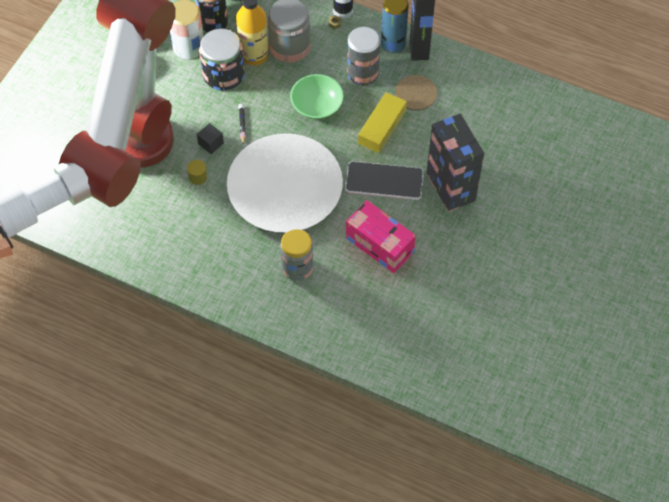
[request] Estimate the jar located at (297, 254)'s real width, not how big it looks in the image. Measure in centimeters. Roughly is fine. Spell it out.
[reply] six centimetres
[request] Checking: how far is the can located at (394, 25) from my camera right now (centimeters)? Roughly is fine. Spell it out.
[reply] two hundred seventy-six centimetres
